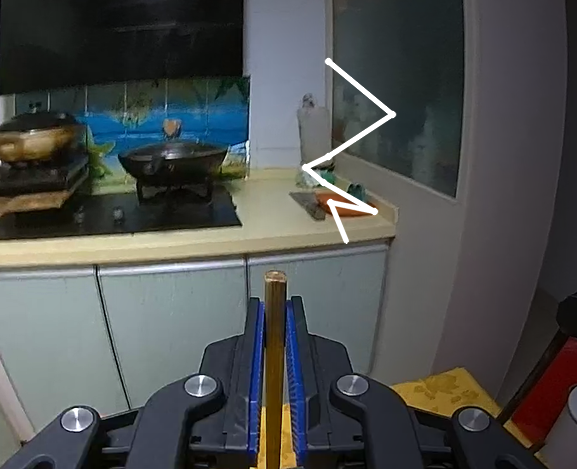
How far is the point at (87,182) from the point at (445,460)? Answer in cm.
143.6 centimeters
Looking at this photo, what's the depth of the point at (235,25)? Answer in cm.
112.2 centimeters
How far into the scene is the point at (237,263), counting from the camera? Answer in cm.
93.2 centimeters
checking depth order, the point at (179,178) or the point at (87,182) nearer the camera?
the point at (179,178)
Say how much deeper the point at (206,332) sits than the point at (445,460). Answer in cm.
91.0 centimeters
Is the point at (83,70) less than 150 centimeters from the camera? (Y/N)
Y
